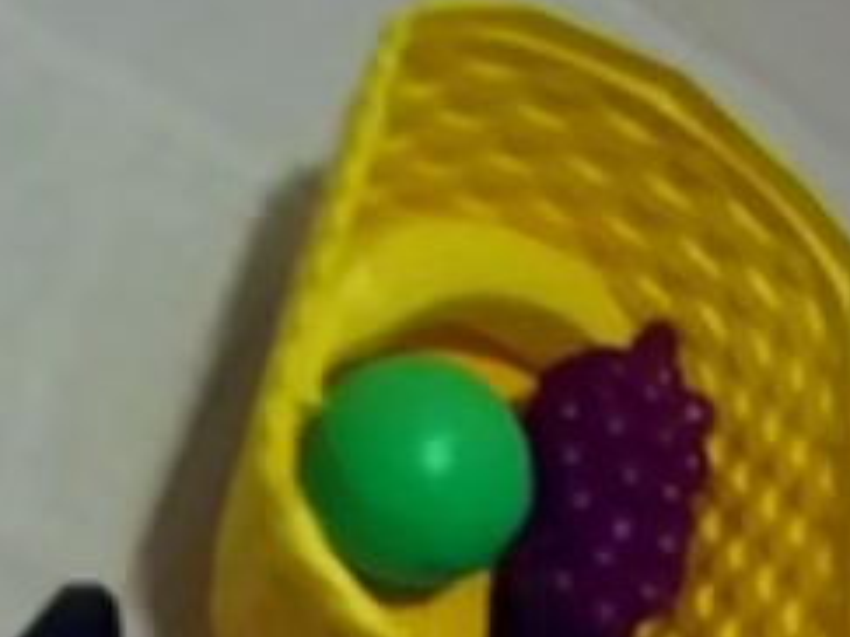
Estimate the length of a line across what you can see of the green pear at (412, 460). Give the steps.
True size ≈ 6.2 cm
Endpoints: (365, 366), (470, 575)
Apparent size = √((470 − 365)² + (575 − 366)²) = 234 px
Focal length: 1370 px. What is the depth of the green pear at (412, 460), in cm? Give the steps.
Distance from the camera = focal length × true size / apparent size = 1370 × 6.2 / 234 = 36.3 cm
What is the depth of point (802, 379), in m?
0.409
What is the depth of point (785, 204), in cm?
40.8
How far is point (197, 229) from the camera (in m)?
0.425
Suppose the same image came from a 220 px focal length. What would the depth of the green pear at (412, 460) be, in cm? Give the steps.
Distance from the camera = focal length × true size / apparent size = 220 × 6.2 / 234 = 5.8 cm
